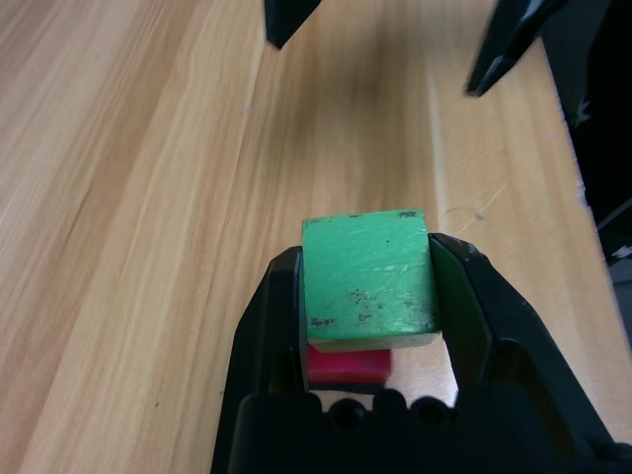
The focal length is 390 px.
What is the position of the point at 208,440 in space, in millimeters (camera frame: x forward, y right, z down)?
(200, -55, 105)

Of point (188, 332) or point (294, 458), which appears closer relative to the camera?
point (294, 458)

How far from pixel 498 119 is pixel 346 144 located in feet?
0.368

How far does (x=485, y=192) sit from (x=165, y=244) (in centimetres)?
21.5

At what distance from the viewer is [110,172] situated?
29.4 cm

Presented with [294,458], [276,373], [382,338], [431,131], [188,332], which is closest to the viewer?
[294,458]

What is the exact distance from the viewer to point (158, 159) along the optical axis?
0.969ft

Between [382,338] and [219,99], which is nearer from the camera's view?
[382,338]

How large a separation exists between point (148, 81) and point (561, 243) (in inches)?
13.36

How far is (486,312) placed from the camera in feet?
0.292

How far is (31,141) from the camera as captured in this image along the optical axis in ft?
1.026

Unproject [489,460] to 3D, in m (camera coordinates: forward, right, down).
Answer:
(0.052, 0.023, 0.030)

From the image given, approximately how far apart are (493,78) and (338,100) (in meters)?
0.201

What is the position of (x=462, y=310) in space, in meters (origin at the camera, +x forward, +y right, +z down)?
(0.101, 0.038, 0.019)

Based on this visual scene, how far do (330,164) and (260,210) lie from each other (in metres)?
0.060

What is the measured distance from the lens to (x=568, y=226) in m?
0.238

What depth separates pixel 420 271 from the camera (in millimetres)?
122

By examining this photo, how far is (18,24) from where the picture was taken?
37.9cm

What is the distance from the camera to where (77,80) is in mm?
342

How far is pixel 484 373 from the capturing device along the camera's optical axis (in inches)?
3.40

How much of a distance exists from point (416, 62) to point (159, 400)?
0.305 m

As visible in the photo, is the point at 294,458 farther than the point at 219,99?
No

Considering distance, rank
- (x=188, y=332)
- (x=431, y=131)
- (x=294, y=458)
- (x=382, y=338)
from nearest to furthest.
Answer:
(x=294, y=458)
(x=382, y=338)
(x=188, y=332)
(x=431, y=131)
